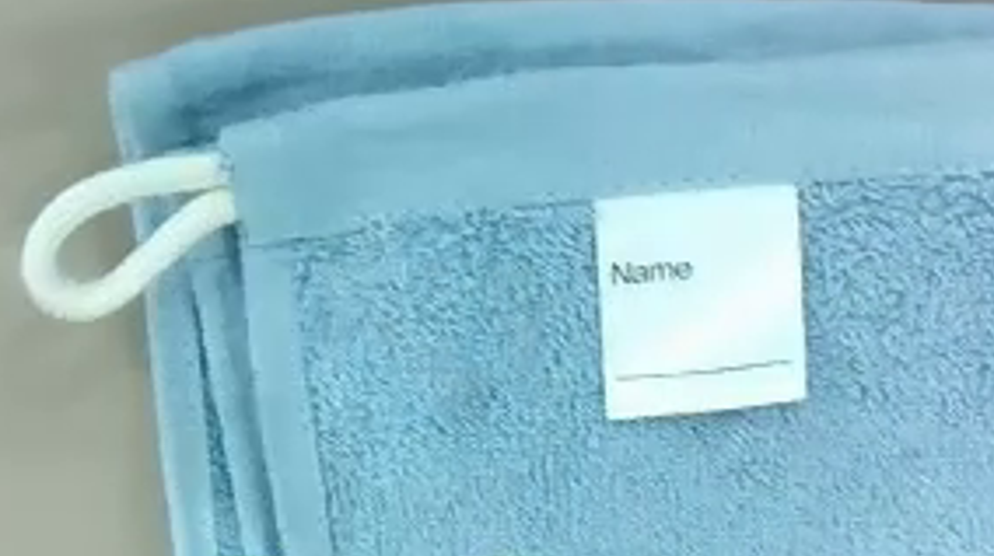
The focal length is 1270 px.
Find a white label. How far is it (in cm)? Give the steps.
Pixel: (698, 298)
Endpoints: (694, 191), (709, 411)
Apparent size = √((709 - 694)² + (411 - 191)²) = 221 px
True size ≈ 3.3 cm
Distance from the camera = focal length · true size / apparent size = 1270 · 3.3 / 221 = 19.0 cm
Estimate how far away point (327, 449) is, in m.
0.19
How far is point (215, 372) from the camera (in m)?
0.20
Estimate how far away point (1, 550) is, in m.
0.22
